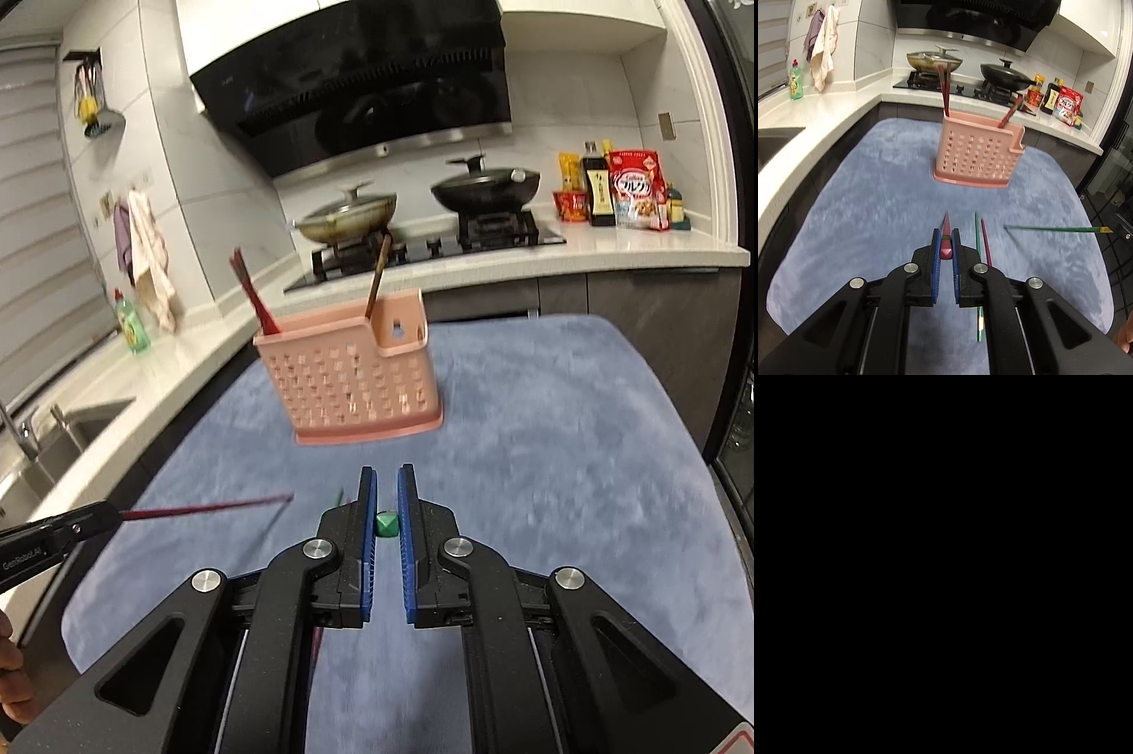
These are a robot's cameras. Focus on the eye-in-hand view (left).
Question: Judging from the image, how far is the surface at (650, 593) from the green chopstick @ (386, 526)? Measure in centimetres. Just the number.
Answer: 23.4

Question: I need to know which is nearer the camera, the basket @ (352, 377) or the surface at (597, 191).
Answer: basket @ (352, 377)

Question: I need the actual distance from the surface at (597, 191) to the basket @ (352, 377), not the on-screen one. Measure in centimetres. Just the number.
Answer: 95.7

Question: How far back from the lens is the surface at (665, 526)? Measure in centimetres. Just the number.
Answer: 20.8

